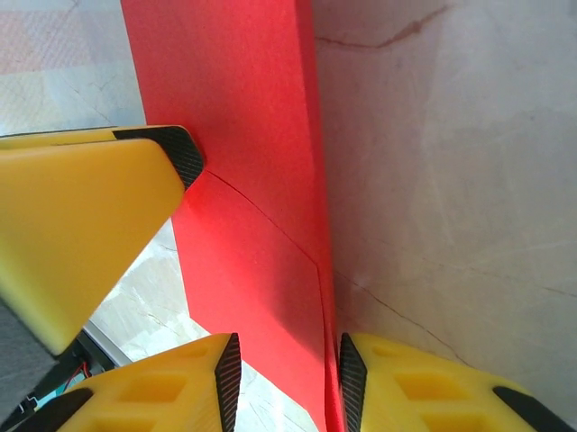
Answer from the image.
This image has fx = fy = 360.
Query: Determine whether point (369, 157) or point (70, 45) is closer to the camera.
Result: point (369, 157)
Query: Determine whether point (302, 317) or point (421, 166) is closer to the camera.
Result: point (421, 166)
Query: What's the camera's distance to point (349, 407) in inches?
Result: 3.3
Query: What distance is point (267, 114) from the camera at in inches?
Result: 3.3
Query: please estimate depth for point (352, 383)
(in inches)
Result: 3.1
